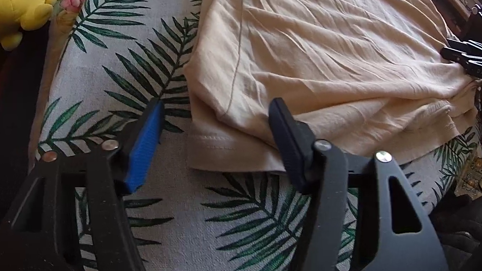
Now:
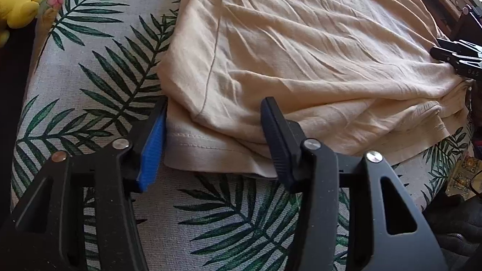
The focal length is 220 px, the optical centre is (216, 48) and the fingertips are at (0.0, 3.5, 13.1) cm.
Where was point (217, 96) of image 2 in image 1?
[243, 97]
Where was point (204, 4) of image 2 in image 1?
[226, 7]
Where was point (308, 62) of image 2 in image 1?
[326, 63]
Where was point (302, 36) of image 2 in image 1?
[320, 38]
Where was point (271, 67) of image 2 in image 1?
[292, 69]
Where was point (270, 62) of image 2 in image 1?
[291, 63]
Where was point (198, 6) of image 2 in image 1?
[220, 9]
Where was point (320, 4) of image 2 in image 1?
[335, 6]
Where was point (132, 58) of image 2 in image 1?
[157, 60]
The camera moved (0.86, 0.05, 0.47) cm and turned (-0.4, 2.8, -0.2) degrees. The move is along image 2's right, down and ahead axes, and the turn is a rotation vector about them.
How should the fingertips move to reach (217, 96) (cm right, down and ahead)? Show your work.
Match in image 1: (243, 97)
Lens distortion: small
Corrected for the turn = (243, 97) rotated by (0.4, -2.8, 0.2) degrees = (232, 95)
Disparity in x = 232 - 217 = 15 px
Pixels from centre = 232 - 216 = 16 px
Depth = (focal length * move right - pixels from centre * move ahead) / disparity = (220 * 0.86 - 16 * 0.47) / 15 = (189.2 - 7.52) / 15 = 181.68 / 15 = 12.1 cm
Right of the camera = (x - centre x) * depth / focal length = (217 - 216) * 12.1 / 220 = 0.1 cm
Down from the camera = (y - centre y) * depth / focal length = (96 - 48) * 12.1 / 220 = 2.6 cm
From the fingertips = (right, down, depth) - fingertips = (0.1, 2.6, 12.1) - (0.0, 3.5, 13.1) = (0.1, -0.9, -1.0) cm
Between the fingers? yes
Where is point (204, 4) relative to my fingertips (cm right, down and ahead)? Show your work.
Match in image 1: (226, 7)
Lens distortion: small
Corrected for the turn = (226, 7) rotated by (0.4, -2.8, 0.2) degrees = (215, 5)
Disparity in x = 215 - 204 = 11 px
Pixels from centre = 215 - 216 = -1 px
Depth = (focal length * move right - pixels from centre * move ahead) / disparity = (220 * 0.86 - (-1) * 0.47) / 11 = (189.2 - (-0.47)) / 11 = 189.67 / 11 = 17.2 cm
Right of the camera = (x - centre x) * depth / focal length = (204 - 216) * 17.2 / 220 = -0.9 cm
Down from the camera = (y - centre y) * depth / focal length = (4 - 48) * 17.2 / 220 = -3.4 cm
From the fingertips = (right, down, depth) - fingertips = (-0.9, -3.4, 17.2) - (0.0, 3.5, 13.1) = (-0.9, -6.9, 4.1) cm
Between the fingers? no
